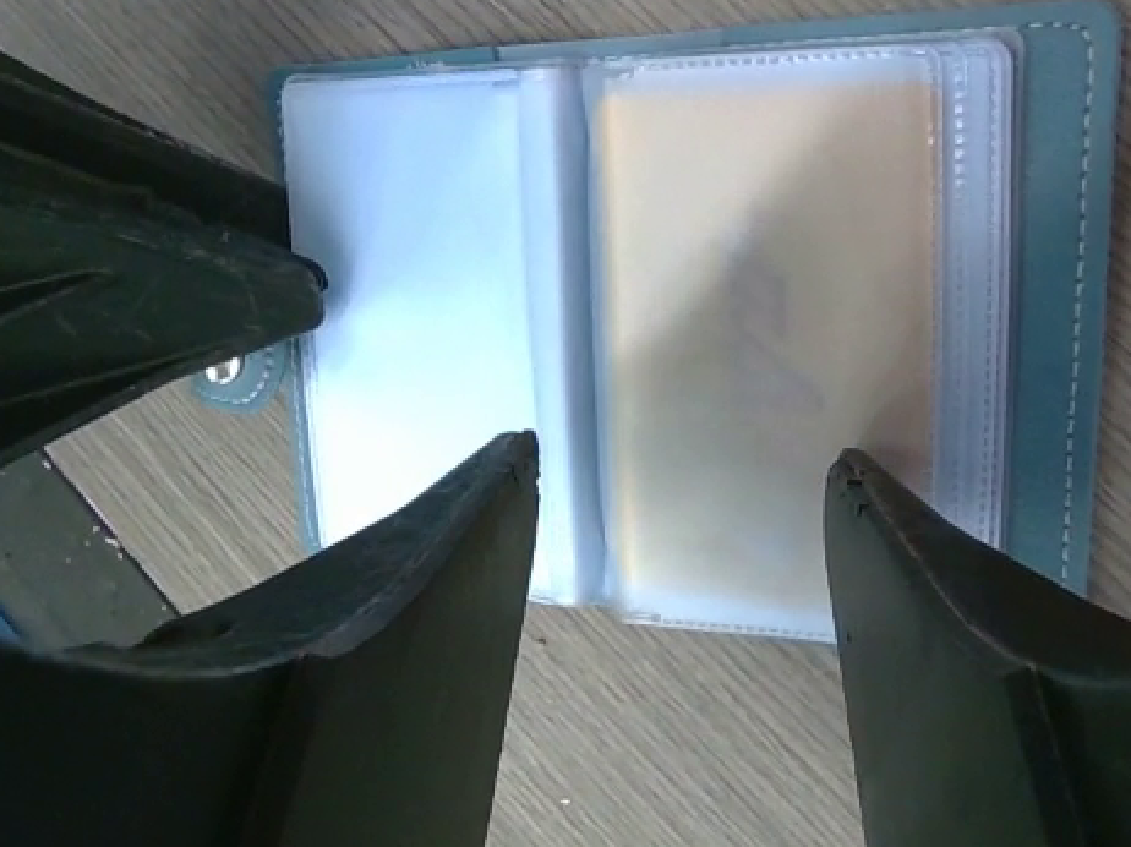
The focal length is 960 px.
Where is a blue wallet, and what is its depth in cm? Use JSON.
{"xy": [725, 258], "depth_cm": 15.0}
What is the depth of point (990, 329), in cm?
14.3
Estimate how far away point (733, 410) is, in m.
0.155
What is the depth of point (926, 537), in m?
0.102
